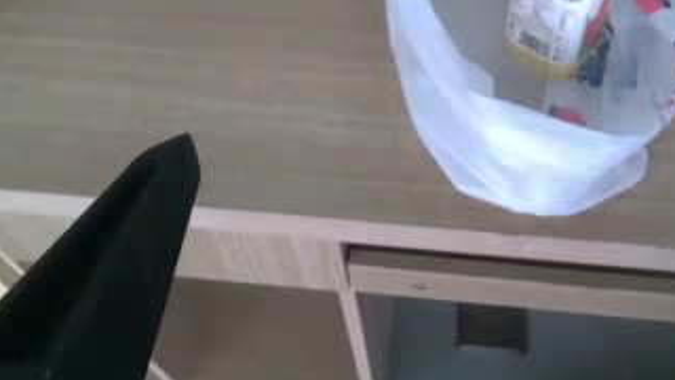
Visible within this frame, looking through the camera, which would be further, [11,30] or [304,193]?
[11,30]

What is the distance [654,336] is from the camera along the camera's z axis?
3.626 ft

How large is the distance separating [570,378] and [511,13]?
0.776 metres

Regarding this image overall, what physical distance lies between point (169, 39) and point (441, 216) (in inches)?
9.93

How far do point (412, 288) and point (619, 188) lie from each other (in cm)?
19.3

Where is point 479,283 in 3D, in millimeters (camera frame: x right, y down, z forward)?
(111, 72, 525)

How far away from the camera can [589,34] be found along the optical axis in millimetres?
460

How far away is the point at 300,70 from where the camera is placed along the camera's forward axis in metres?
0.511

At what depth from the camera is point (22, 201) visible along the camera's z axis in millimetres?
477

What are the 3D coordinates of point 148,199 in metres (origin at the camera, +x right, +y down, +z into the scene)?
(-0.028, 0.002, 0.109)

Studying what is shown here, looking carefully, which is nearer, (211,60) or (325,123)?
(325,123)

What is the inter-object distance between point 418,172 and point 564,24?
0.137 metres

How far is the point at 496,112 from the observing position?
0.359 metres

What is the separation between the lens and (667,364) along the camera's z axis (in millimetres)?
1078

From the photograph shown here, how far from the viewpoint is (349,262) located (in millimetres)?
535

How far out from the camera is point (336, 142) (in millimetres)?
472

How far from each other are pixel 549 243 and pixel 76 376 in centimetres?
37.4

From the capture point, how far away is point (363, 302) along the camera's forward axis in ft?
2.254

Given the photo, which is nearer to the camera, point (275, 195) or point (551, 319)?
point (275, 195)

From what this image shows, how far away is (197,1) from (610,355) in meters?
0.872

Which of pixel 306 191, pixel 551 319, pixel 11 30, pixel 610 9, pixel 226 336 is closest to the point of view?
pixel 306 191

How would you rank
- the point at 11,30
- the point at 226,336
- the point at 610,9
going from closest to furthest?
the point at 610,9, the point at 11,30, the point at 226,336

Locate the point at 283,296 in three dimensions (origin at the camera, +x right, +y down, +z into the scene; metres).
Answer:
(-0.075, 0.161, 1.062)
